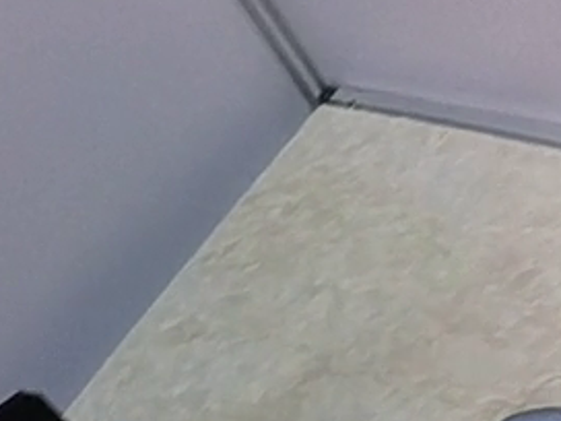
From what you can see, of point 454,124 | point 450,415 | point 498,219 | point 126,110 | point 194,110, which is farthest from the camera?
point 194,110

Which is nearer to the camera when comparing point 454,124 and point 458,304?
point 458,304

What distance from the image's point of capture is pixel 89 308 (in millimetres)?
705

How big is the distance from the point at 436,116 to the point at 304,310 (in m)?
0.232

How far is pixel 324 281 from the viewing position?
23.26 inches

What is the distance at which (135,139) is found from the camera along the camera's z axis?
702mm

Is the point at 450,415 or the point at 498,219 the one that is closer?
the point at 450,415

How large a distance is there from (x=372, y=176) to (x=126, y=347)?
289 mm

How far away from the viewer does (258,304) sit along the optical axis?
61.5 centimetres

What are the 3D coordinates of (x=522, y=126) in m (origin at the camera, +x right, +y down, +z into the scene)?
(0.212, -0.076, 0.593)

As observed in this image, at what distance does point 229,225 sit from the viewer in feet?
2.348

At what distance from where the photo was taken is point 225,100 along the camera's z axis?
2.501ft

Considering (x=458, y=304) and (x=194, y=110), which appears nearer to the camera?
(x=458, y=304)

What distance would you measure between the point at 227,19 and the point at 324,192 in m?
0.225

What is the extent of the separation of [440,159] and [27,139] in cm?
37.9

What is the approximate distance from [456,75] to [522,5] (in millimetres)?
137

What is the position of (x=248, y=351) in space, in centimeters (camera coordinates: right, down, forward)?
(-2.7, 11.9, 58.4)

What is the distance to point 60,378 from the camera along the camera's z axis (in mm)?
701

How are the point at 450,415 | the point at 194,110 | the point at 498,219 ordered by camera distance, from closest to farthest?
the point at 450,415 → the point at 498,219 → the point at 194,110

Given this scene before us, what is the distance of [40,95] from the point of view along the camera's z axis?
62.9cm

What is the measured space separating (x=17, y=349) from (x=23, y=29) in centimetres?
31.3

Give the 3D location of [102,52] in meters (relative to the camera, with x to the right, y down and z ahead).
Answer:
(-0.172, -0.155, 0.660)

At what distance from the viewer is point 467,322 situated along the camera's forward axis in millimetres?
489
